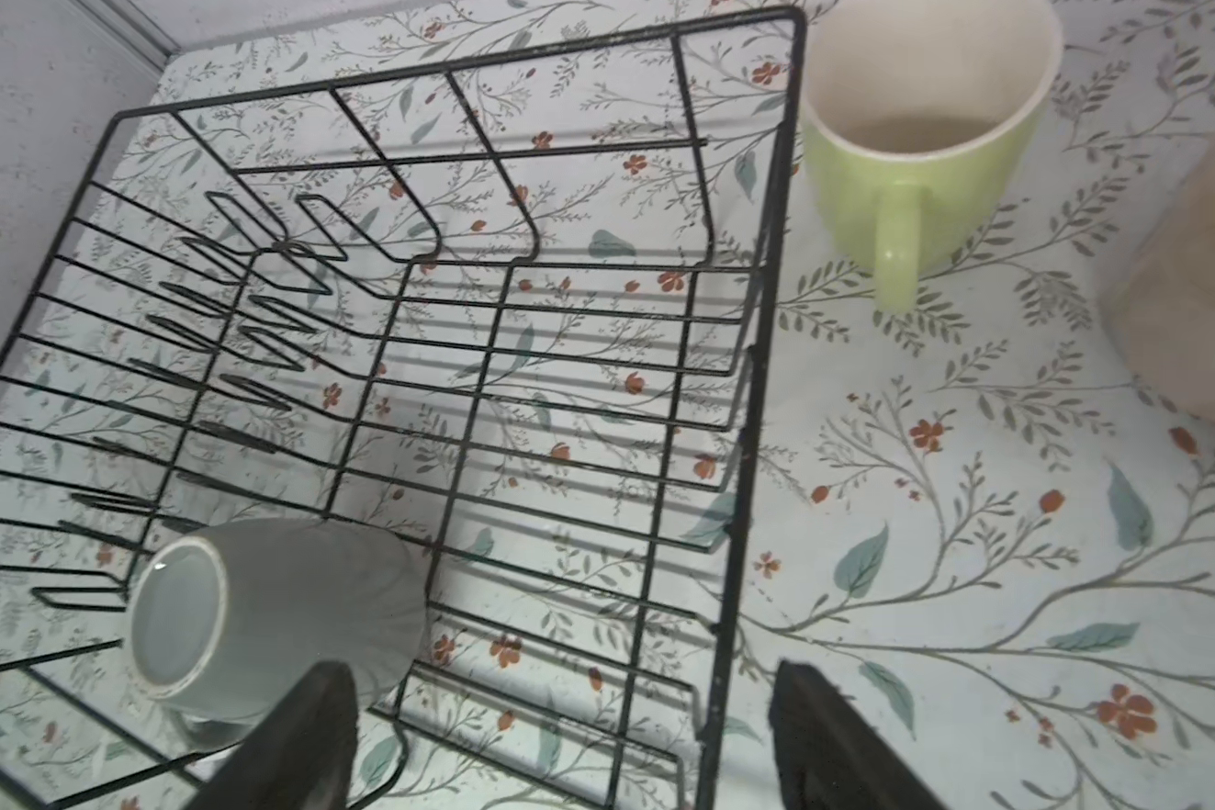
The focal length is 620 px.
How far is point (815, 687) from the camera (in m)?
0.086
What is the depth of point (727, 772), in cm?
25.6
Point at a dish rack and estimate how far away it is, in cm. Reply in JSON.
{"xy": [402, 299], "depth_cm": 38.5}
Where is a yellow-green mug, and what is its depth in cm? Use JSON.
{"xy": [935, 50], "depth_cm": 25.1}
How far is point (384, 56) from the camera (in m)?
0.528
